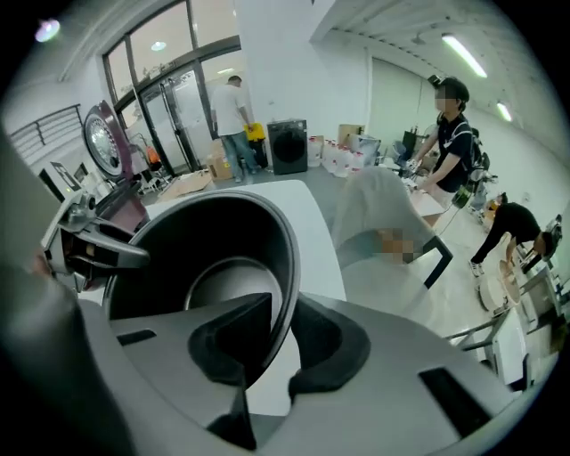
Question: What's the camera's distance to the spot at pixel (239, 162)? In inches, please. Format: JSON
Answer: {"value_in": 86.5}

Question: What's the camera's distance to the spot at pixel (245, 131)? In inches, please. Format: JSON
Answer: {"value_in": 73.6}

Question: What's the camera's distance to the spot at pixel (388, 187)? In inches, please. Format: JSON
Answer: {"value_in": 16.4}

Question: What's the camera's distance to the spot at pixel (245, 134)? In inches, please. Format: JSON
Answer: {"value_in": 74.1}

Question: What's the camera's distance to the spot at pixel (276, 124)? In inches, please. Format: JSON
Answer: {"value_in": 66.5}

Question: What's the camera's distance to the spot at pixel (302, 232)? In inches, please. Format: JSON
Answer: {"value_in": 12.2}

